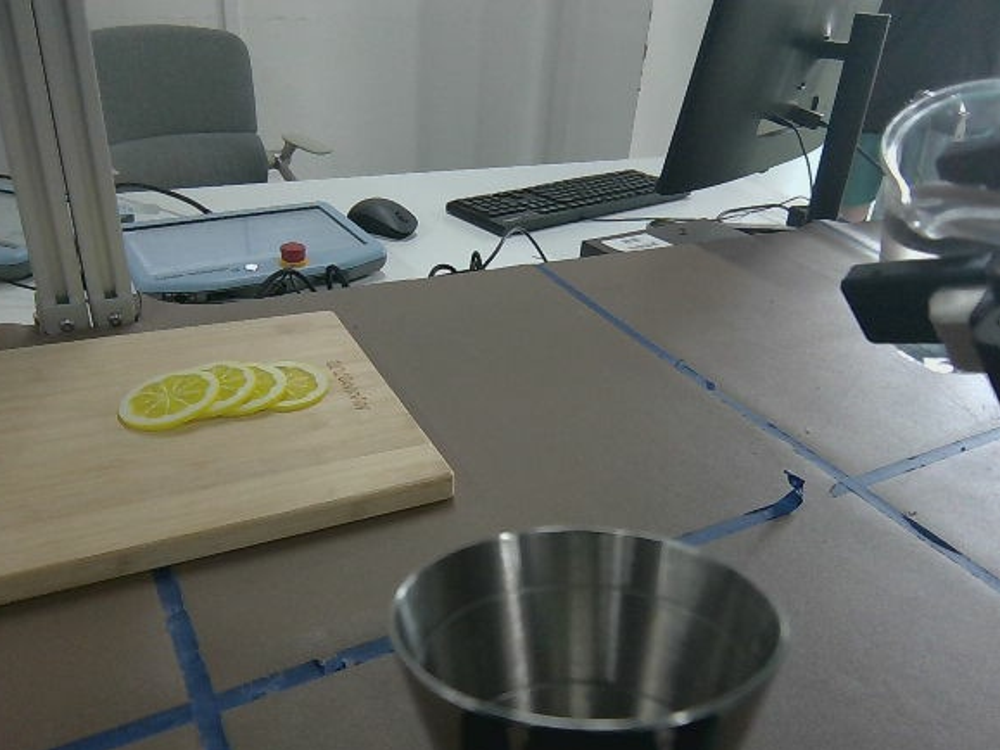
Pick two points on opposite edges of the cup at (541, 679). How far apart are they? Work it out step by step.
Physical size ~ 6.5 cm
Edges: (408, 679), (771, 679)
Size in pixels = 771 - 408 = 363 px
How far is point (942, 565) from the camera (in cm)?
44.5
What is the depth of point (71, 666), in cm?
34.2
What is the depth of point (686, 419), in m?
0.56
